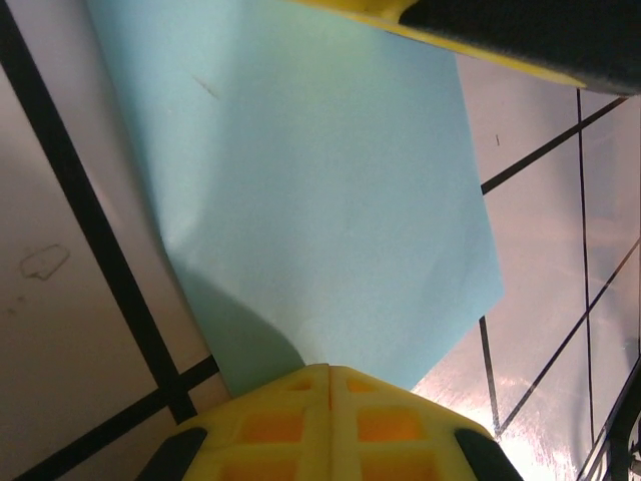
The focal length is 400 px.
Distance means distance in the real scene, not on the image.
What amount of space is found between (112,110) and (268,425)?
6.0 cm

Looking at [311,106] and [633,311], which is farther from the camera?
[633,311]

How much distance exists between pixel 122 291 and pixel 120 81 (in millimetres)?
34

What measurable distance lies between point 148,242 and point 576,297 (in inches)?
8.29

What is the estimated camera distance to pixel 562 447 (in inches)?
8.26

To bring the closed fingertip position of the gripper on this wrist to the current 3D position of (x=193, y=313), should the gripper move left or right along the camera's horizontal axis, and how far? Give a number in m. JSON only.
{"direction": "left", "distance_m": 0.025}

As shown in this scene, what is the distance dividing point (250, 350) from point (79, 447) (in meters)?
0.033

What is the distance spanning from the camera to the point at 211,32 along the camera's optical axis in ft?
0.230

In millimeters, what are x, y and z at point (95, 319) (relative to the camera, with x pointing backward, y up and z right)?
(-63, -12, -36)

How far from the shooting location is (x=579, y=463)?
232mm

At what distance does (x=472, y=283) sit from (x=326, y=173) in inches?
2.90

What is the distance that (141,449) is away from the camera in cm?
7.0

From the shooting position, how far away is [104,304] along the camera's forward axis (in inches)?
2.51

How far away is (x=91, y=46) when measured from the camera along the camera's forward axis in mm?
59

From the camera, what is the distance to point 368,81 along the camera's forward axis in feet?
0.311

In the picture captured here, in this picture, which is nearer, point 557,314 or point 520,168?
point 520,168

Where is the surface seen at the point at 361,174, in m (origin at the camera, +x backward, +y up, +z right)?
(-0.097, 0.017, 0.010)

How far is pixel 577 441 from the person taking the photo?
225 millimetres

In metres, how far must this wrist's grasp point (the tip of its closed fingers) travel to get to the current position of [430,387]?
0.048

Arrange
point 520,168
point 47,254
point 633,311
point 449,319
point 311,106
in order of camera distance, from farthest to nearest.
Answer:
1. point 633,311
2. point 520,168
3. point 449,319
4. point 311,106
5. point 47,254

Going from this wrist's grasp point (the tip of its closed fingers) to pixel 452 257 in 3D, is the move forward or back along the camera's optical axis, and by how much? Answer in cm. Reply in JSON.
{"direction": "forward", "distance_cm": 3.2}

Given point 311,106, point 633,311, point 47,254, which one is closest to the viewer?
point 47,254

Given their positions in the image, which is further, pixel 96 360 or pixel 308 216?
pixel 308 216

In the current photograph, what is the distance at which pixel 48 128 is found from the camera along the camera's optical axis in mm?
57

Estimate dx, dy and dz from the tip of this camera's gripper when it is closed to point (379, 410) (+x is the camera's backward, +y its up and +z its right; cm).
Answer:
(2.2, 0.4, 1.0)

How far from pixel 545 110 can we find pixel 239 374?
6.02 inches

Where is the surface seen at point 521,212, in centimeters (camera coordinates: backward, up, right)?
(-15.3, 1.2, 7.8)
